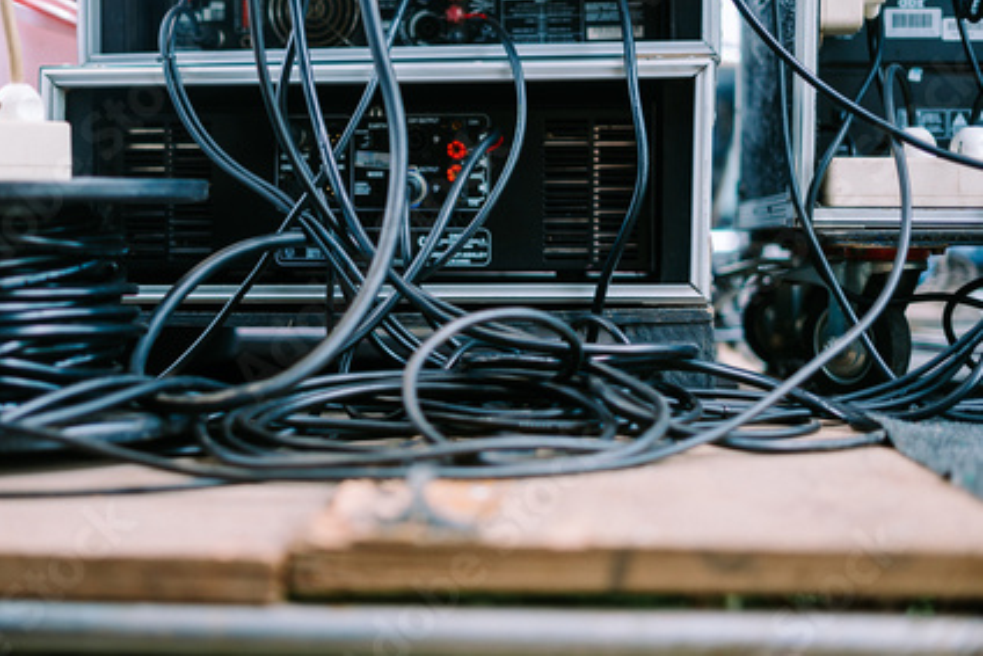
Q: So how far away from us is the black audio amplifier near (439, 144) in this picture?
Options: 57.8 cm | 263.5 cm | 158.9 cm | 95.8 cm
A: 95.8 cm
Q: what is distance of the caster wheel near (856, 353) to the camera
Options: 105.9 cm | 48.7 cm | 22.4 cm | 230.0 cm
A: 105.9 cm
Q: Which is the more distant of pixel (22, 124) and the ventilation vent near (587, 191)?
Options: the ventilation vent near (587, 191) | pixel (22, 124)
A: the ventilation vent near (587, 191)
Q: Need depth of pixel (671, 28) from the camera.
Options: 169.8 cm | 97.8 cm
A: 97.8 cm
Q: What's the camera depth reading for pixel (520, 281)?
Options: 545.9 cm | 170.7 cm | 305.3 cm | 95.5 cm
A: 95.5 cm
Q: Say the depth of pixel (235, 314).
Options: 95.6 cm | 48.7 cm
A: 95.6 cm
